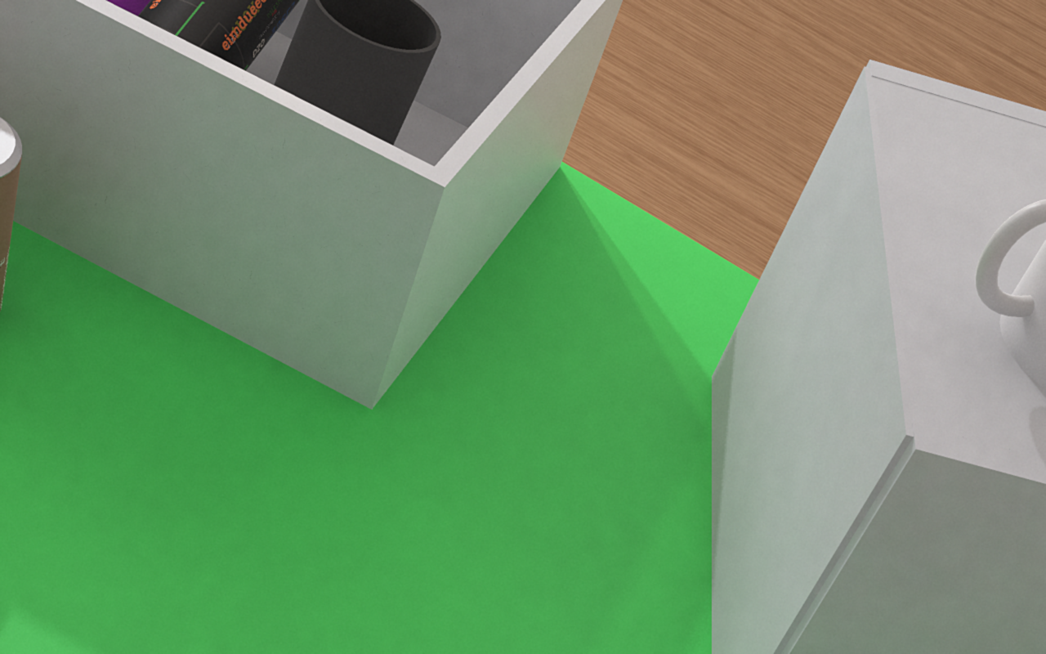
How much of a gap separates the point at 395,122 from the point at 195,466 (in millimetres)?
249

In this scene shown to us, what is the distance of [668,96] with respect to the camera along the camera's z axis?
292.9 cm

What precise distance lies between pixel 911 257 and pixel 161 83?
41.1cm

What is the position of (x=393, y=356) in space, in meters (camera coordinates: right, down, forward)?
(-0.074, 0.017, 1.065)

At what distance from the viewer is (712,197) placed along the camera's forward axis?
9.065ft

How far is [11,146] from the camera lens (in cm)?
97.3

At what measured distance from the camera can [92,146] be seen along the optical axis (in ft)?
3.46

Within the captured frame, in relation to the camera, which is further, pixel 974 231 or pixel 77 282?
pixel 77 282

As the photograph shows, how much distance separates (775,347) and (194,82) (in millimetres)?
355

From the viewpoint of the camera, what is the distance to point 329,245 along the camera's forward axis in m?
1.03

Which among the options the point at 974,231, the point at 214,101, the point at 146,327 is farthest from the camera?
the point at 146,327

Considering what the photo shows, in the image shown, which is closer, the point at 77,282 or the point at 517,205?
the point at 77,282

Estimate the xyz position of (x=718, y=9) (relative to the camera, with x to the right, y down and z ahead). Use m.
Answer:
(0.333, -0.541, 3.169)

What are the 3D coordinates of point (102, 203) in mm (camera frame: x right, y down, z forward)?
(-243, -71, 1076)

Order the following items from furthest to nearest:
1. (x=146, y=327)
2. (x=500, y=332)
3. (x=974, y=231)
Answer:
1. (x=500, y=332)
2. (x=146, y=327)
3. (x=974, y=231)

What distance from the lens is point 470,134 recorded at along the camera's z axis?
39.88 inches

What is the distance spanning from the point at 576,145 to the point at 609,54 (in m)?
0.27

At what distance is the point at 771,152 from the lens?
2.90 meters

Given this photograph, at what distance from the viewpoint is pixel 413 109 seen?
130.3 centimetres

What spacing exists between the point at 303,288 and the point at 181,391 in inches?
3.56

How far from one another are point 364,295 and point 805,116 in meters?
2.06

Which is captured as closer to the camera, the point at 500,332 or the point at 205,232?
the point at 205,232

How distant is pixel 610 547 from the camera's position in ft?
3.47
